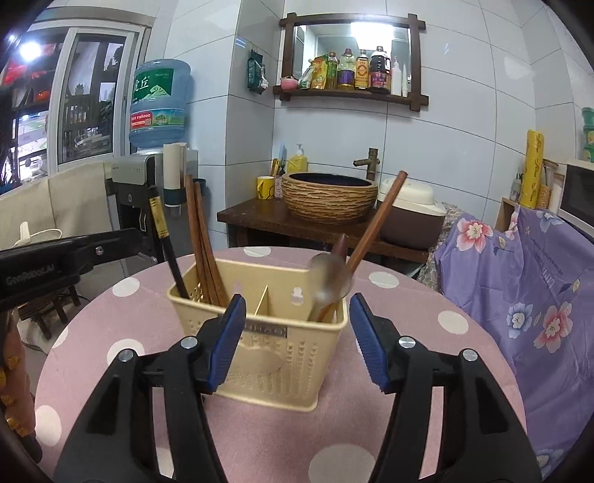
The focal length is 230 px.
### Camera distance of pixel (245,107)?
Depth: 0.868 metres.

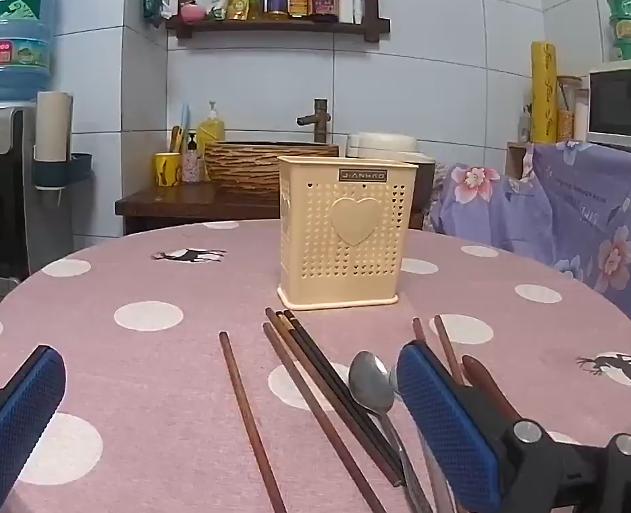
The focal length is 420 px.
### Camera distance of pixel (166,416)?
Depth: 0.250 metres.

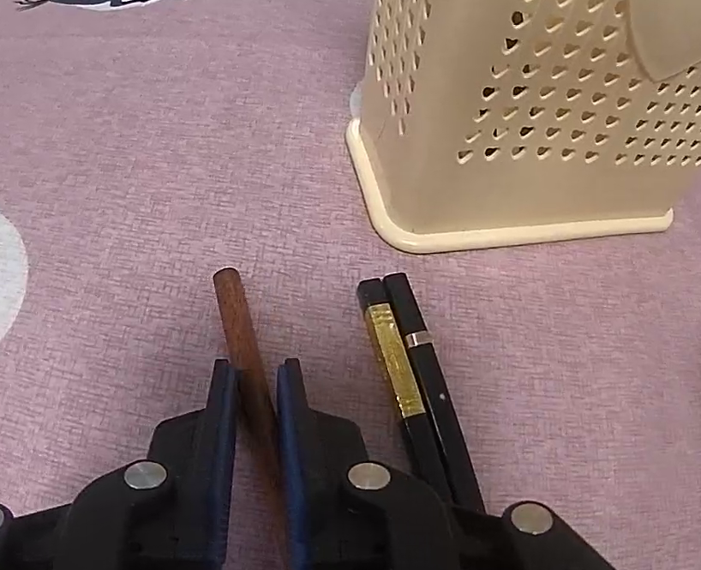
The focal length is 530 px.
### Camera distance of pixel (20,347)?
Depth: 0.123 metres.

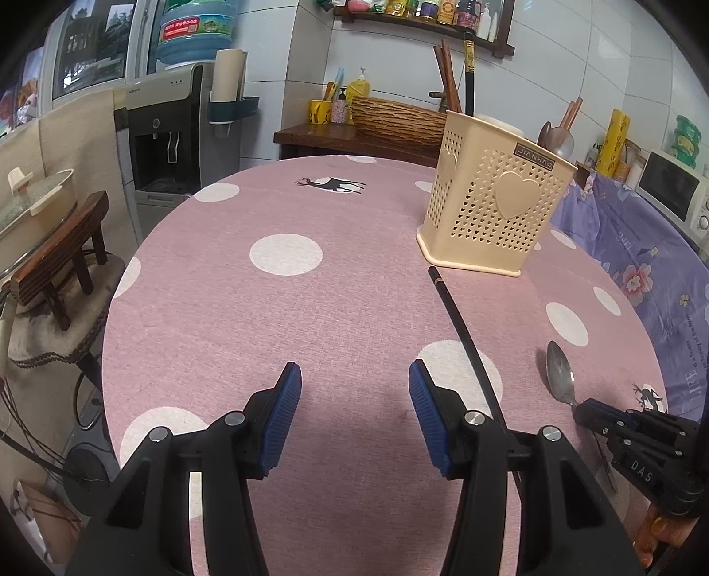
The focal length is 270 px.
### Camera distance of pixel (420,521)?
Depth: 0.103 metres.

